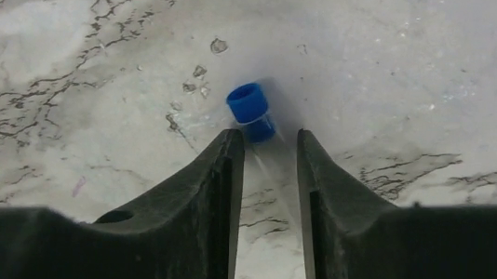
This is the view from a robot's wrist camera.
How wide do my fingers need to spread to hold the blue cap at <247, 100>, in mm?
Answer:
~12 mm
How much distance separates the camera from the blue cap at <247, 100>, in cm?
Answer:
~14.2 cm
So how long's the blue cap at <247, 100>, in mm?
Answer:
~22 mm
